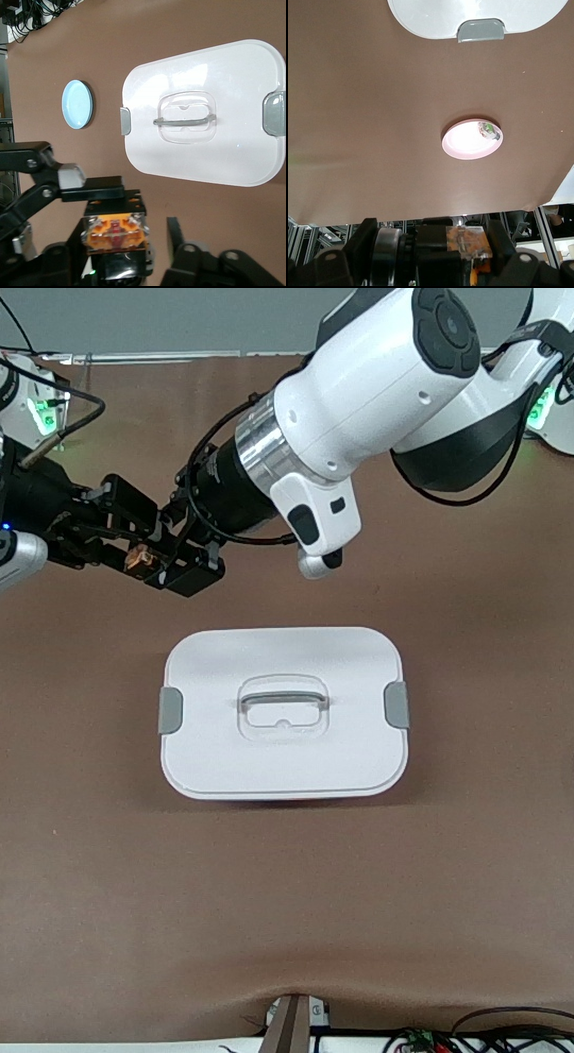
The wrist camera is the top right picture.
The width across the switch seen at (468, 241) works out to 0.9 inches.
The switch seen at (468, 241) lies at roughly 5.5 inches from the camera.
